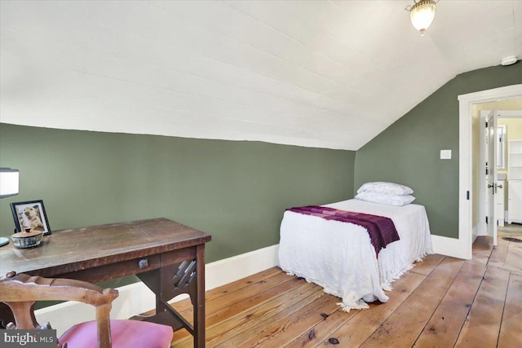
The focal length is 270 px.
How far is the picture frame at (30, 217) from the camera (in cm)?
141.7
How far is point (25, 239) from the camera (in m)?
1.26
